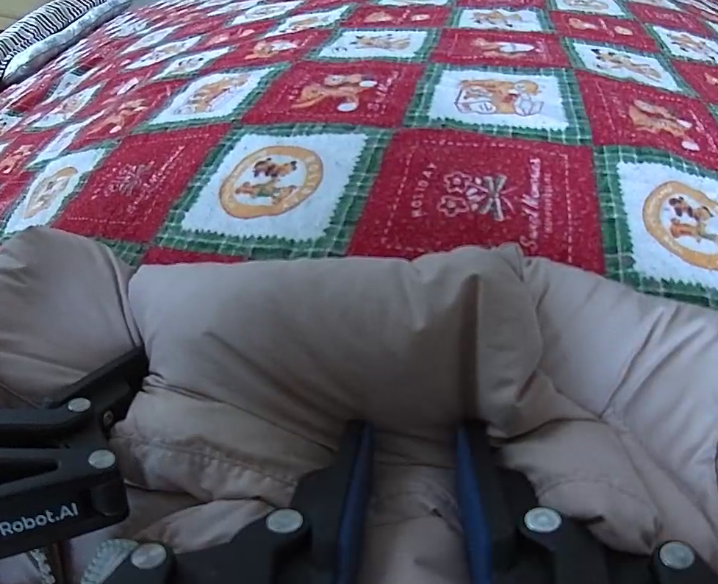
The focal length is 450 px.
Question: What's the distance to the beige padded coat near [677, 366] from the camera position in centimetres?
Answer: 9.2

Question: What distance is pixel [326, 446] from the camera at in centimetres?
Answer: 11.3

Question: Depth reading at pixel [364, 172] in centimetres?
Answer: 19.9

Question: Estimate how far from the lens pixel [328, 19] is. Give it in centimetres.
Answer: 39.8

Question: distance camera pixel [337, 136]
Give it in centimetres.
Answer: 22.1

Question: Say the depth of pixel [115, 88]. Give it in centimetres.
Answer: 41.4

